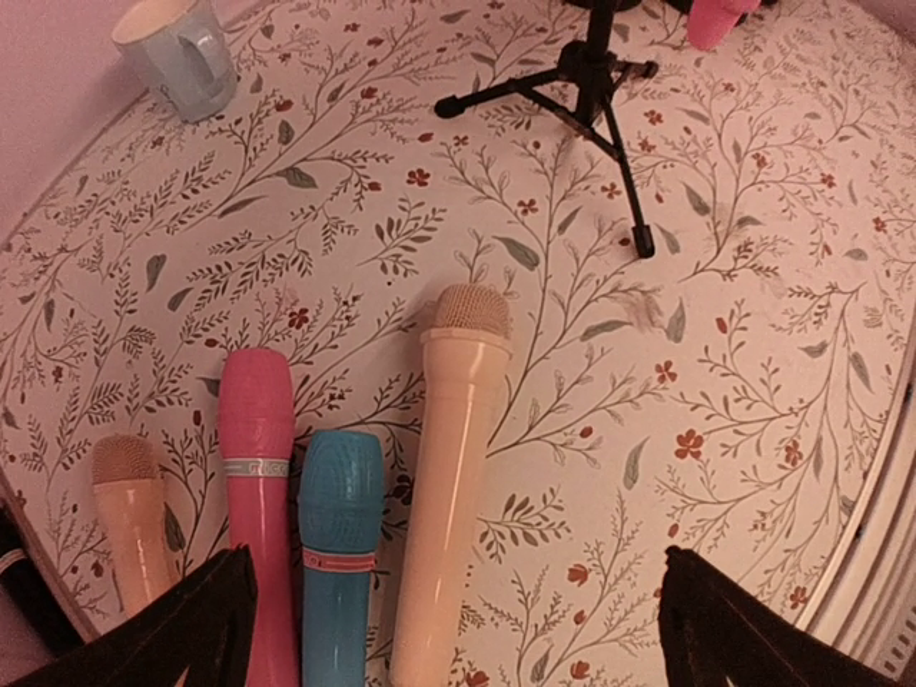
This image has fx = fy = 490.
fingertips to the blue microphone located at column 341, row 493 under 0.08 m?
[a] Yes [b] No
[b] No
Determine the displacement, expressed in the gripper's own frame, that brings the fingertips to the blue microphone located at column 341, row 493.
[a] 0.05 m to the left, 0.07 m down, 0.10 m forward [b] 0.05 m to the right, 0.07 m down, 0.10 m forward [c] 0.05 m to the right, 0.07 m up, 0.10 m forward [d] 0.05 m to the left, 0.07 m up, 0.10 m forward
[a] 0.05 m to the left, 0.07 m down, 0.10 m forward
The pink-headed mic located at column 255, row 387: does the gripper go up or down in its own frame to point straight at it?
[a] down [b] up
[a] down
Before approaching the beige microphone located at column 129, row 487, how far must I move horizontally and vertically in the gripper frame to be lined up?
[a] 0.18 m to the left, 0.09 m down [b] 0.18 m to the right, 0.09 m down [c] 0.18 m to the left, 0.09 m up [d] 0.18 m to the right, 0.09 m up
[a] 0.18 m to the left, 0.09 m down
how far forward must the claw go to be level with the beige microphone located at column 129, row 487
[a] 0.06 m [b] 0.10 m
[b] 0.10 m
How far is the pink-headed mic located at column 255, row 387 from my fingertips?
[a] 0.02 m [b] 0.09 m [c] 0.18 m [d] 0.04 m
[c] 0.18 m
